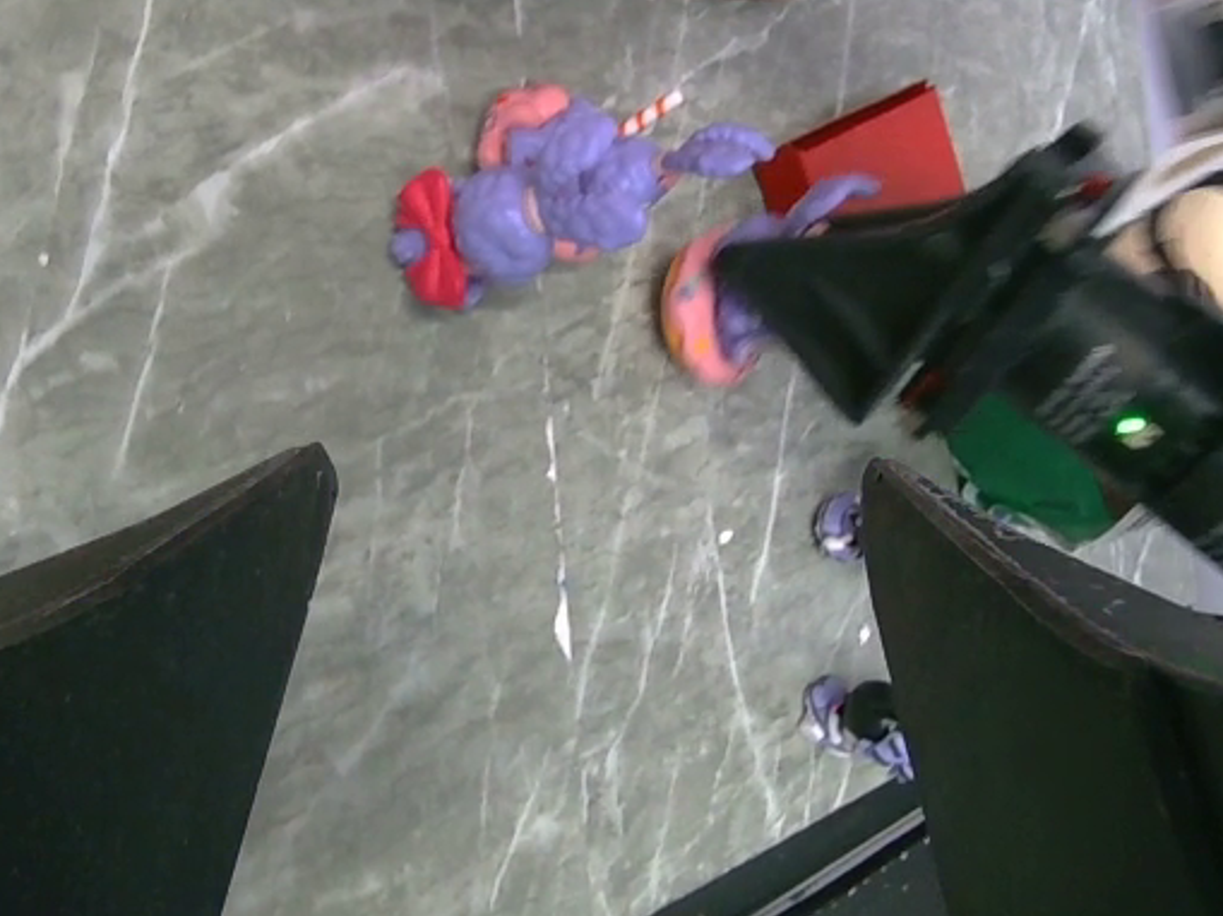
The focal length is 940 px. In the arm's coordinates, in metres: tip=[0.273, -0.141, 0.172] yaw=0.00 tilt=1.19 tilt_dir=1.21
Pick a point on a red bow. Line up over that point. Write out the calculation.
Red bow: at (436, 280)
Going straight down, the gripper lands at: (241, 489)
Offset right in the picture ≈ 0.047 m
Offset up in the picture ≈ 0.066 m
Picture right, in the arm's axes = (cos(yaw), sin(yaw)) = (cos(0.00), sin(0.00)) = (1.000, 0.000)
Picture up, in the arm's axes = (-sin(yaw), cos(yaw)) = (0.000, 1.000)
Move = offset right * picture right + offset up * picture up = 0.047 * (1.000, 0.000) + 0.066 * (0.000, 1.000) = (0.047, 0.066) m
Goal = tip + move = (0.273, -0.141) + (0.047, 0.066) = (0.320, -0.075) m
Distance to move = sqrt(0.047^2 + 0.066^2) = 0.081 m
Lined up to begin with (within 0.02 m)? 0.081 >= 0.02, so no
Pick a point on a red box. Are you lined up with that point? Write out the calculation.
Red box: at (897, 138)
Going straight down, the gripper lands at: (241, 489)
Offset right in the picture ≈ 0.283 m
Offset up in the picture ≈ 0.176 m
Picture right, in the arm's axes = (cos(yaw), sin(yaw)) = (cos(0.00), sin(0.00)) = (1.000, 0.000)
Picture up, in the arm's axes = (-sin(yaw), cos(yaw)) = (0.000, 1.000)
Move = offset right * picture right + offset up * picture up = 0.283 * (1.000, 0.000) + 0.176 * (0.000, 1.000) = (0.283, 0.176) m
Goal = tip + move = (0.273, -0.141) + (0.283, 0.176) = (0.556, 0.035) m
Distance to move = sqrt(0.283^2 + 0.176^2) = 0.333 m
Lined up (within 0.02 m)? 0.333 >= 0.02, so no
